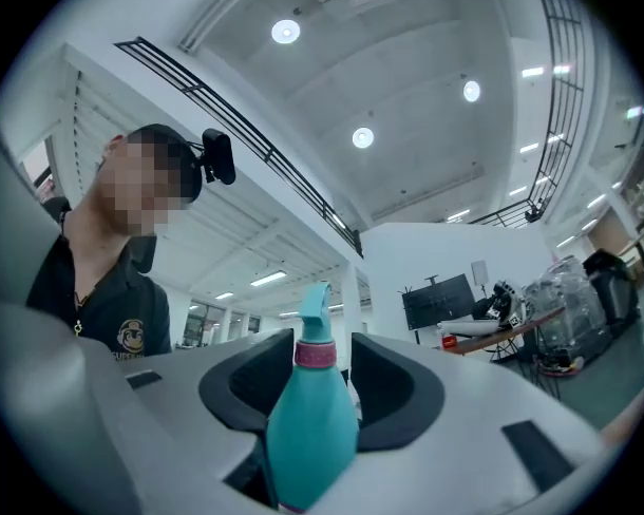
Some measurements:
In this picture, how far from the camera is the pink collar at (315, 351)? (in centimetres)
9.6
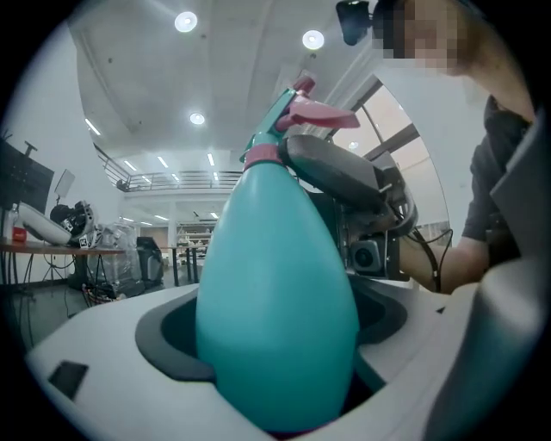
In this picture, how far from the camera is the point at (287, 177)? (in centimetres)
7.5
